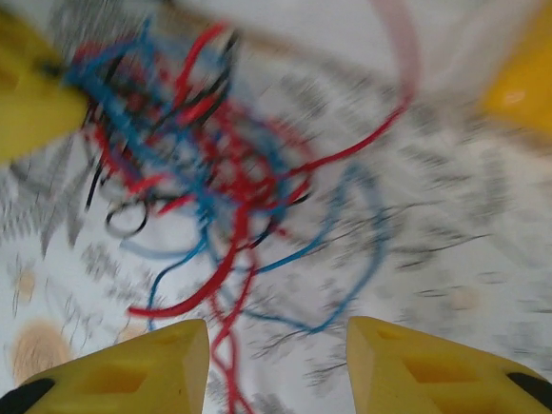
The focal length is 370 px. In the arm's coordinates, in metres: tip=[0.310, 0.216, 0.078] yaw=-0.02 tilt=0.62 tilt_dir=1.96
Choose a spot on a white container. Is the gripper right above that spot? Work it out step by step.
White container: pixel (303, 6)
Spot straight below the gripper: (318, 296)
Gap right in the image: about 0.005 m (measured parallel to the ground, though from here the point appears left of the landing spot)
Gap up in the image: about 0.103 m
Image right, in the arm's axes = (cos(yaw), sin(yaw)) = (cos(-0.02), sin(-0.02)) = (1.000, -0.020)
Image up, in the arm's axes = (-sin(yaw), cos(yaw)) = (0.020, 1.000)
Move = gap right * image right + gap up * image up = 0.005 * (1.000, -0.020) + 0.103 * (0.020, 1.000) = (0.007, 0.103) m
Goal = tip + move = (0.310, 0.216) + (0.007, 0.103) = (0.317, 0.319) m
Length of the move = sqrt(0.007^2 + 0.103^2) = 0.103 m
Lined up (within 0.02 m)? 0.103 >= 0.02, so no
